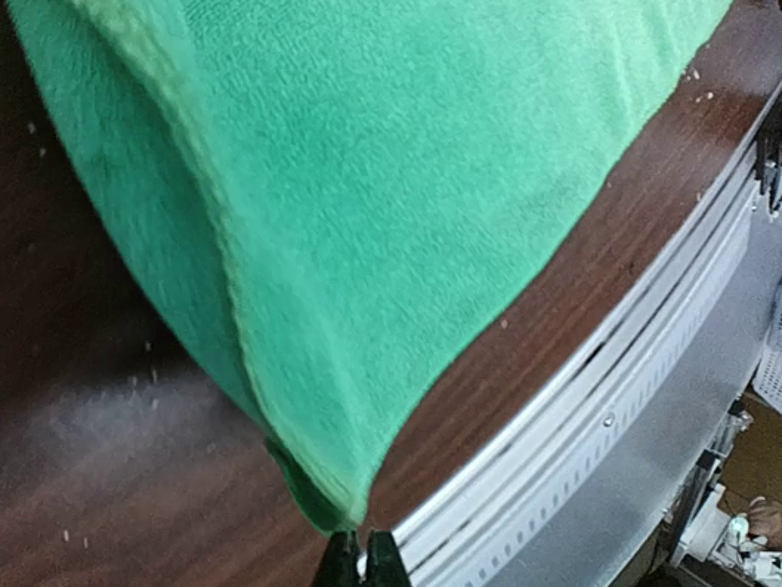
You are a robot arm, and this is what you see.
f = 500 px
Input: From this vantage point, how far off is the green towel seen at (337,135)?
Options: 121 millimeters | 25 millimeters | 266 millimeters | 55 millimeters
Output: 121 millimeters
Input: How far to the left or right of where the gripper is pointing is the green towel seen at (337,135)?
Output: 6 millimeters to the left
